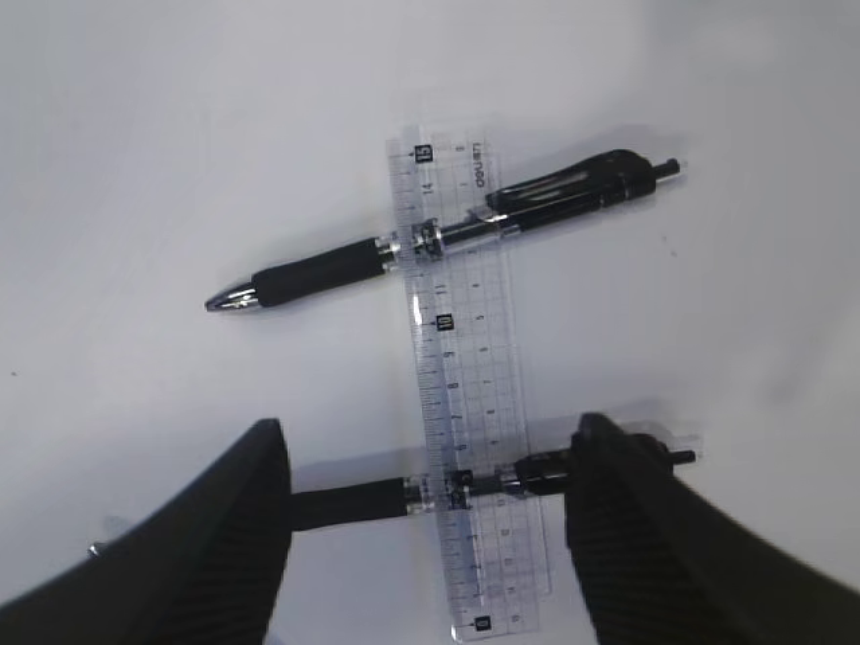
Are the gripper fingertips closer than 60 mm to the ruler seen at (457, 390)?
No.
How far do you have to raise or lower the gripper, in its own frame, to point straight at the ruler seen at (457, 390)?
Down by 42 mm.
